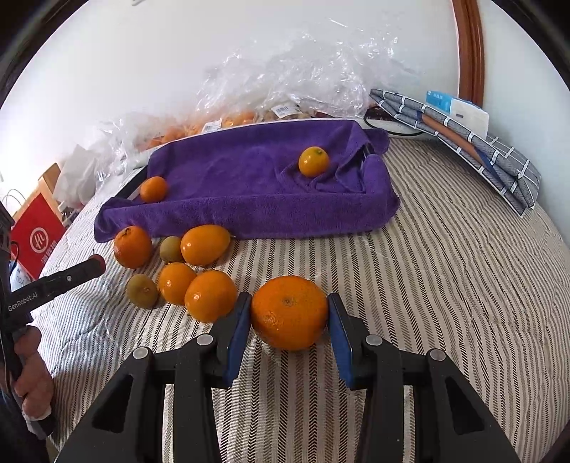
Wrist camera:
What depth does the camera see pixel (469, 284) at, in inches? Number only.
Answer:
4.9
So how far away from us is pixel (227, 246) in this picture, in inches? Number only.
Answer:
6.8
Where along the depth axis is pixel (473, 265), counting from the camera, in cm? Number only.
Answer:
13.4
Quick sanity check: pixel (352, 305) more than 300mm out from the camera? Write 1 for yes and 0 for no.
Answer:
0
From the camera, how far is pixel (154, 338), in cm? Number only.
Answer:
12.9
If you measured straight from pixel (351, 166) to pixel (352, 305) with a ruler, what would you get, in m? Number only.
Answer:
0.152
